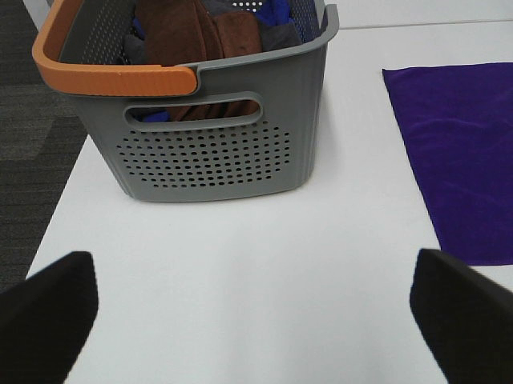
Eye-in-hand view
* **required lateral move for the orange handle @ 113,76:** left
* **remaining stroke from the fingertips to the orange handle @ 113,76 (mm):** 234
